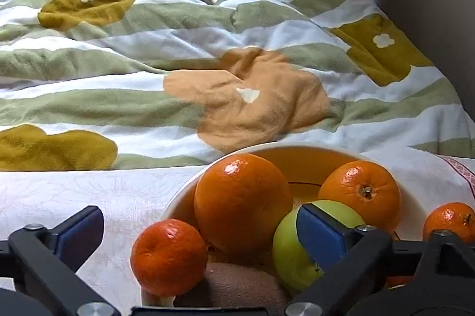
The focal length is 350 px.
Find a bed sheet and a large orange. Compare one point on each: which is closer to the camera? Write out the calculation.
Bed sheet: pixel (151, 61), depth ≈ 66.7 cm
Large orange: pixel (243, 195), depth ≈ 19.5 cm
Depths: 19.5 < 66.7
Closer: large orange
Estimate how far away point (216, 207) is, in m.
0.197
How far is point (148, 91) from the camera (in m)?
0.583
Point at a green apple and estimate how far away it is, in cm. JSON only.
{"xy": [298, 270], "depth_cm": 16.3}
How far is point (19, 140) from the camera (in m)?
0.530
